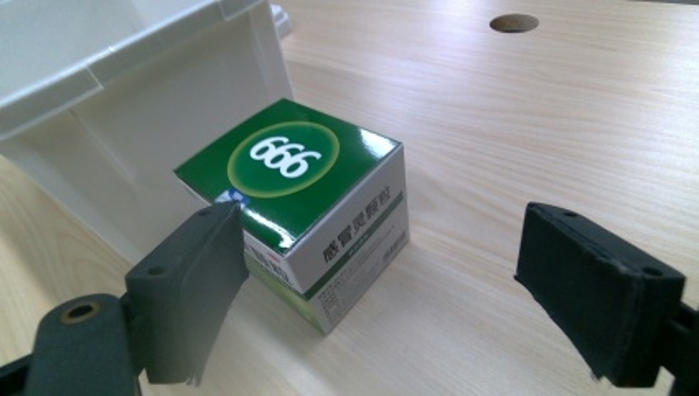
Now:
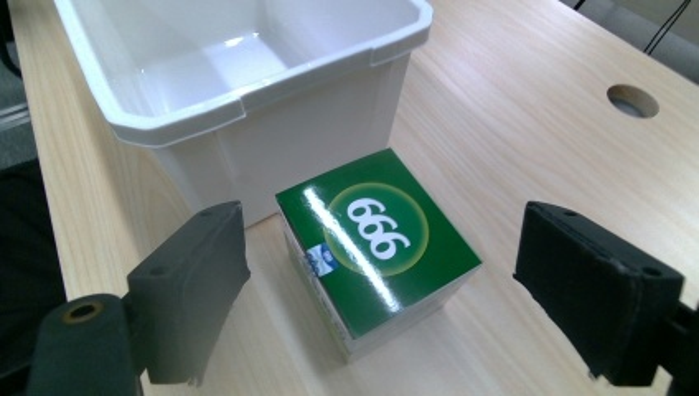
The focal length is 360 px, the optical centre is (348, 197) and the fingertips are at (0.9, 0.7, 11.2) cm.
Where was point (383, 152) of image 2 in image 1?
[276, 103]
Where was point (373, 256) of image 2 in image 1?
[285, 177]
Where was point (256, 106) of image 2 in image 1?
[112, 77]
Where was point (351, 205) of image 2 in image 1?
[253, 148]
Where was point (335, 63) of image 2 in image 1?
[184, 20]
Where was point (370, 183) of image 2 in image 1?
[268, 127]
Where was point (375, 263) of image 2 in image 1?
[288, 182]
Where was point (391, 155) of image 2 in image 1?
[285, 102]
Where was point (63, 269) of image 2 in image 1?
out of view
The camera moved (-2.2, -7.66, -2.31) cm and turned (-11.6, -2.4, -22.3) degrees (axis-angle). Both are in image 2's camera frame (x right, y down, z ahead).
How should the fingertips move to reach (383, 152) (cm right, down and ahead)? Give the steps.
Match in image 1: (276, 103)
Lens distortion: small
With the camera's turn undone = (276, 103) rotated by (11.6, 2.4, 22.3) degrees = (345, 2)
Shift in y = 2 − 152 = -150 px
Pixels from centre = 2 − 197 = -195 px
Depth = (focal length × move down − pixels from centre × move ahead) / shift = (360 × (-7.66) − (-195) × (-2.31)) / (-150) = (-2757.6 − 450.45) / (-150) = -3208.05 / (-150) = 21.4 cm
Right of the camera = (x − centre x) × depth / focal length = (383 − 348) × 21.4 / 360 = 2.1 cm
Down from the camera = (y − centre y) × depth / focal length = (152 − 197) × 21.4 / 360 = -2.7 cm
From the fingertips = (right, down, depth) − fingertips = (2.1, -2.7, 21.4) − (0.9, 0.7, 11.2) = (1.2, -3.4, 10.2) cm
Would the fingertips close on that exact spot? no
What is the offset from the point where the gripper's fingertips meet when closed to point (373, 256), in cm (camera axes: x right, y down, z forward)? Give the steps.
Match in image 1: (285, 177)
Lens distortion: small
With the camera's turn undone = (285, 177) rotated by (11.6, 2.4, 22.3) degrees = (325, 84)
Shift in y = 84 − 256 = -172 px
Pixels from centre = 84 − 197 = -113 px
Depth = (focal length × move down − pixels from centre × move ahead) / shift = (360 × (-7.66) − (-113) × (-2.31)) / (-172) = (-2757.6 − 261.03) / (-172) = -3018.63 / (-172) = 17.6 cm
Right of the camera = (x − centre x) × depth / focal length = (373 − 348) × 17.6 / 360 = 1.2 cm
Down from the camera = (y − centre y) × depth / focal length = (256 − 197) × 17.6 / 360 = 2.9 cm
From the fingertips = (right, down, depth) − fingertips = (1.2, 2.9, 17.6) − (0.9, 0.7, 11.2) = (0.3, 2.2, 6.4) cm
Would the fingertips close on that exact spot? no
